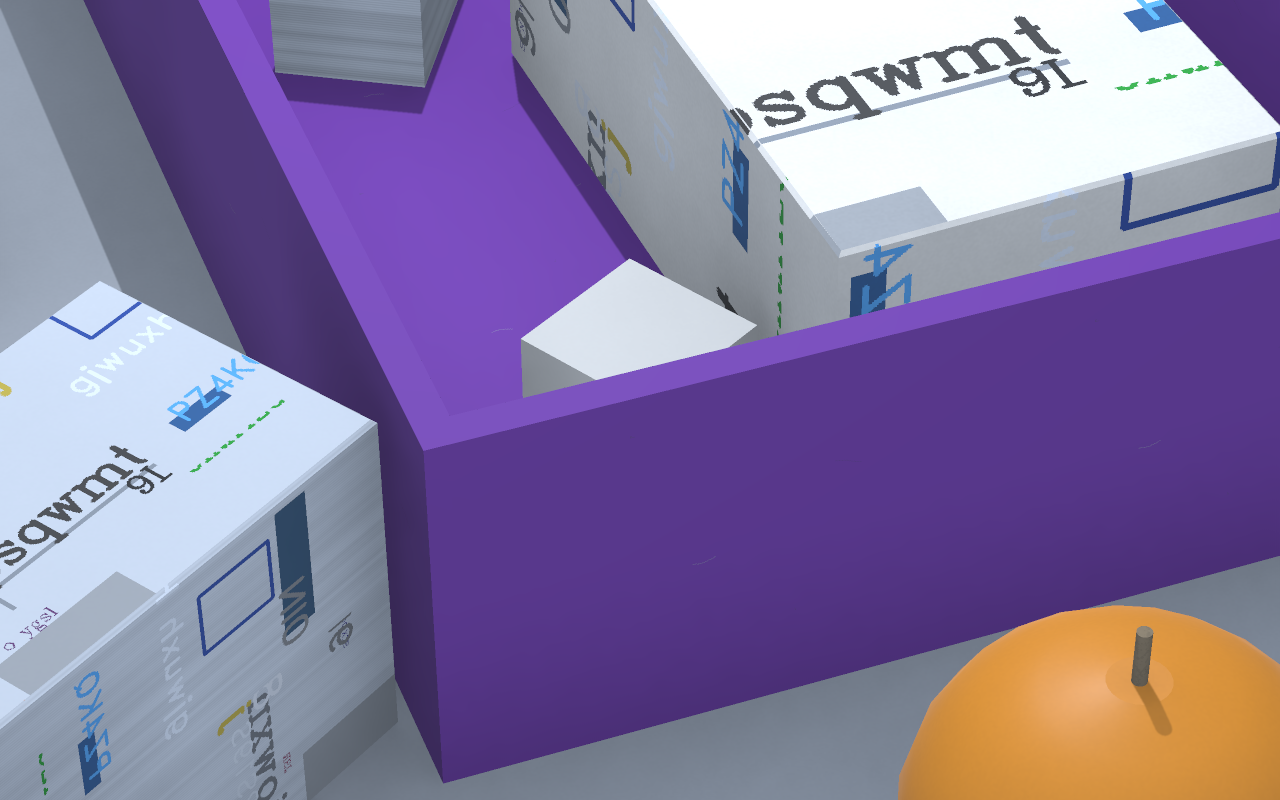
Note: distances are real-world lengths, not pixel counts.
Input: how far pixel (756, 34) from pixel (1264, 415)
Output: 4.6 in
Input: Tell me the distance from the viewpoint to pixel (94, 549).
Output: 22.9 in
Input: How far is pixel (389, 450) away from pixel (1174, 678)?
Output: 5.3 in
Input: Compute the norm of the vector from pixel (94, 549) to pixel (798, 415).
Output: 4.6 in
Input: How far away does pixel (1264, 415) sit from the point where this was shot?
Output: 25.8 in
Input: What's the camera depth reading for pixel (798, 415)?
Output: 24.2 in
